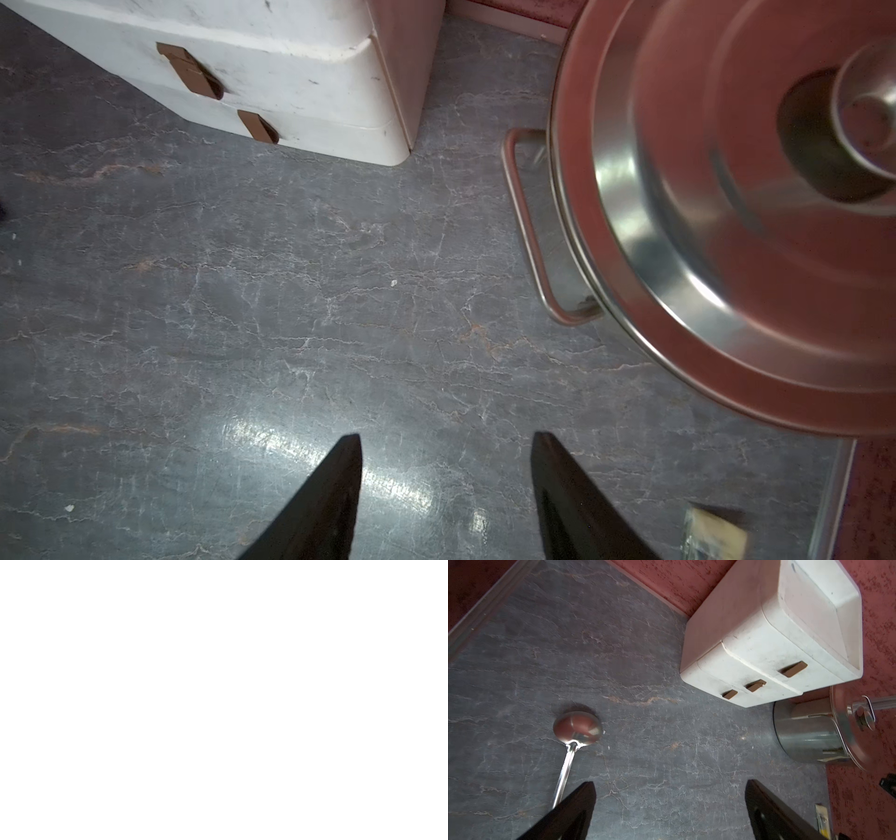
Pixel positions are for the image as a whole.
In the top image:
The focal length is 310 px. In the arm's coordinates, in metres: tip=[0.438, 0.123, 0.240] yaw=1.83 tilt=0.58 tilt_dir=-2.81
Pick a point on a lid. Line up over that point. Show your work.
Lid: pixel (727, 267)
Going straight down, the gripper lands at: (454, 356)
Error right in the image ≈ 0.126 m
Error up in the image ≈ 0.060 m
Image right, in the arm's axes = (cos(yaw), sin(yaw)) = (cos(1.83), sin(1.83)) = (-0.256, 0.967)
Image up, in the arm's axes = (-sin(yaw), cos(yaw)) = (-0.967, -0.256)
Move = error right · image right + error up · image up = 0.126 · (-0.256, 0.967) + 0.060 · (-0.967, -0.256) = (-0.090, 0.106) m
New position = tip + move = (0.438, 0.123) + (-0.090, 0.106) = (0.348, 0.229) m
Distance to move = √((-0.090)² + 0.106²) = 0.139 m
Lined up already (within 0.02 m)? 0.139 ≥ 0.02, so no
